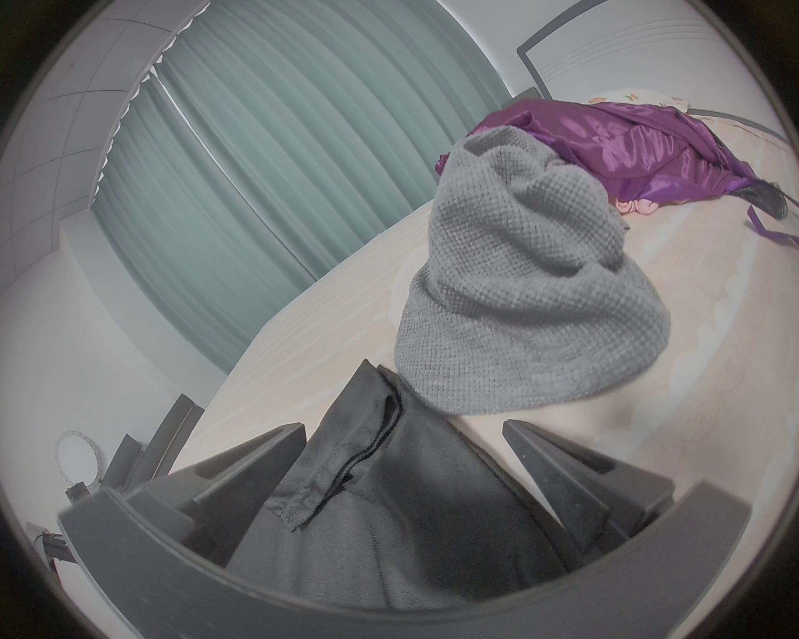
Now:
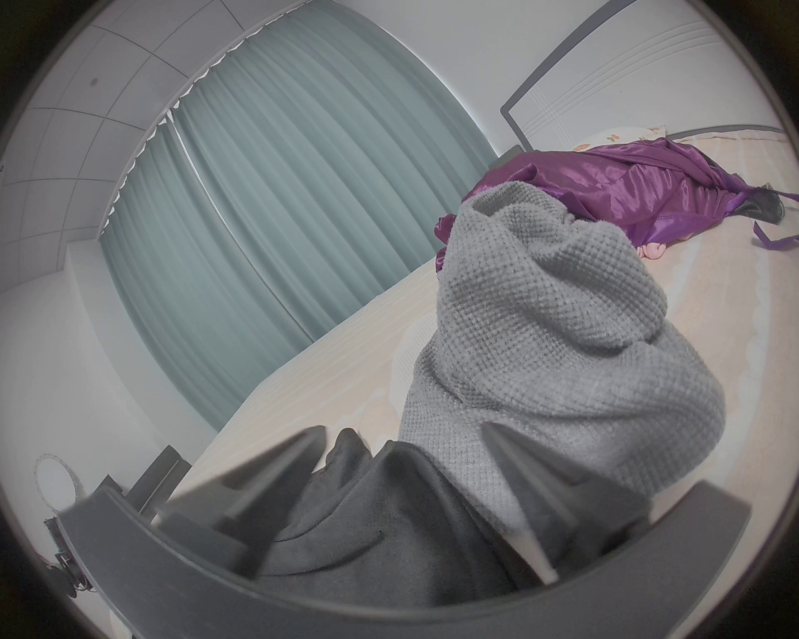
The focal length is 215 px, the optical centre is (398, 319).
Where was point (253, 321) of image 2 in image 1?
[255, 264]
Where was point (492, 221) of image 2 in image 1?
[478, 159]
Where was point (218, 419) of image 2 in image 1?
[227, 363]
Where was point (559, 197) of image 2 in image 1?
[549, 144]
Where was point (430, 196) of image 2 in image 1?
[437, 133]
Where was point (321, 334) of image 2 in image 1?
[323, 272]
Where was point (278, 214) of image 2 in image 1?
[275, 154]
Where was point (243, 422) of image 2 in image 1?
[252, 359]
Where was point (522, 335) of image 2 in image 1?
[496, 252]
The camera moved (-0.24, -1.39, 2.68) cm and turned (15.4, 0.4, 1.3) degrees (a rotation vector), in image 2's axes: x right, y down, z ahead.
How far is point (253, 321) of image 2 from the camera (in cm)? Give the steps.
Same point in image 1: (255, 264)
Lens distortion: too large to triangulate
Depth by eye ≈ 134.1 cm
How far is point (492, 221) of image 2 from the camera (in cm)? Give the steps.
Same point in image 1: (478, 159)
Lens distortion: too large to triangulate
Depth by eye ≈ 8.7 cm
